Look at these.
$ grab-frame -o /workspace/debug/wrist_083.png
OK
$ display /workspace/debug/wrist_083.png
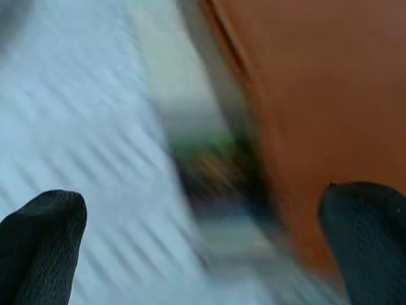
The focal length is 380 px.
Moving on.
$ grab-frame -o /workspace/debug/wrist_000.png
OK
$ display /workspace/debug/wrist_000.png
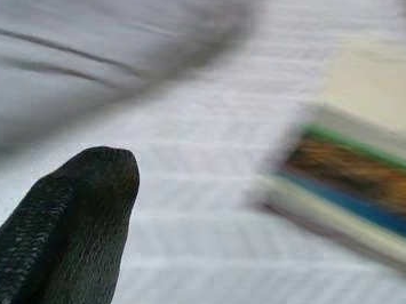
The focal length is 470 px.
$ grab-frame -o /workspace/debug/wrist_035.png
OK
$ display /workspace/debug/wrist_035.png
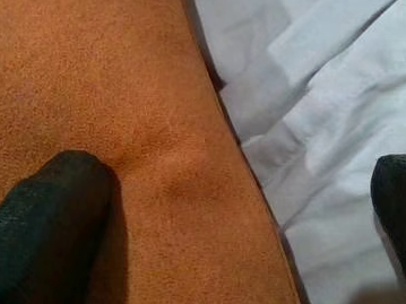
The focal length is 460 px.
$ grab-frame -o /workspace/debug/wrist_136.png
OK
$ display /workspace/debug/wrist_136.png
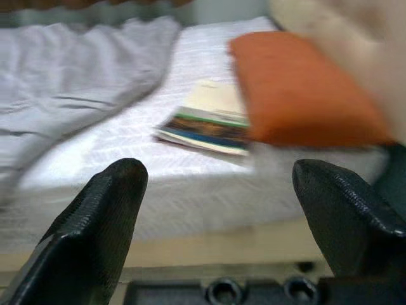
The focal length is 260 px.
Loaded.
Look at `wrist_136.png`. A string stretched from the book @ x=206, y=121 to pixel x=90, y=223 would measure 21 inches.
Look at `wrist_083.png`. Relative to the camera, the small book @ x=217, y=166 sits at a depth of 11 inches.
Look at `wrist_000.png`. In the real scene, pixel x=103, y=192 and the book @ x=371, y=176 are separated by 13 inches, point to point.
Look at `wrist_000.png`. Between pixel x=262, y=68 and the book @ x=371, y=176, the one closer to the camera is the book @ x=371, y=176.
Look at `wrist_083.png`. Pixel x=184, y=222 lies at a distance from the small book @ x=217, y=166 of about 2 inches.
